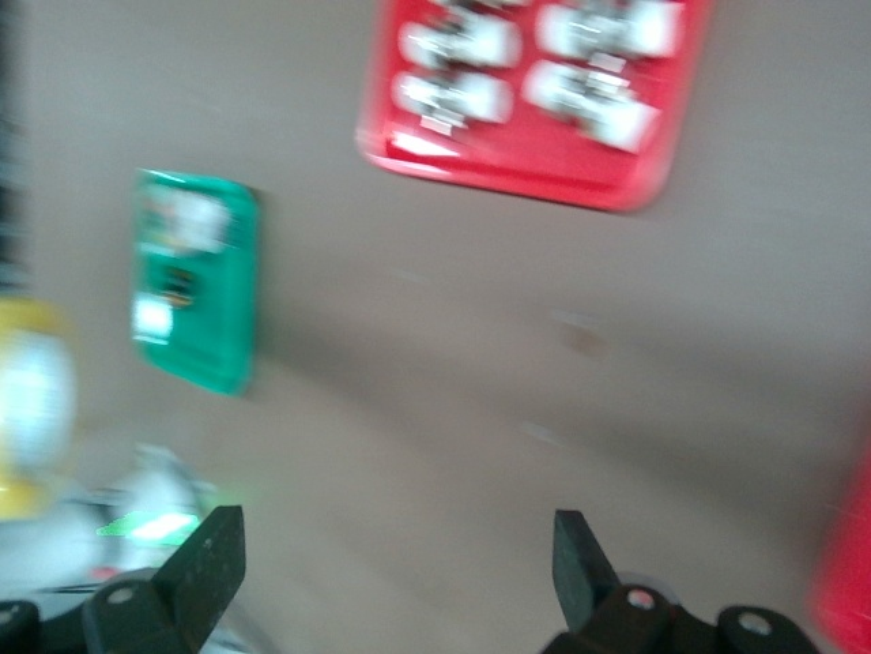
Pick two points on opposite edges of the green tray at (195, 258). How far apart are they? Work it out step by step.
Actual size ≈ 33.5 cm
Edges: (191, 382), (197, 177)
Size in pixels = √((197 - 191)² + (382 - 177)²) = 205 px
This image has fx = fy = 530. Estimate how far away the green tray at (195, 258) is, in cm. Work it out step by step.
Depth = focal length · actual size / size in pixels = 530 · 33.5 / 205 = 86.6 cm
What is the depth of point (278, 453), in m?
0.829
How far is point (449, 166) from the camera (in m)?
0.589
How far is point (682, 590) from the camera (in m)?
0.516
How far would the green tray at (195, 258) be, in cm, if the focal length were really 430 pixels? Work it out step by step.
Depth = focal length · actual size / size in pixels = 430 · 33.5 / 205 = 70.3 cm
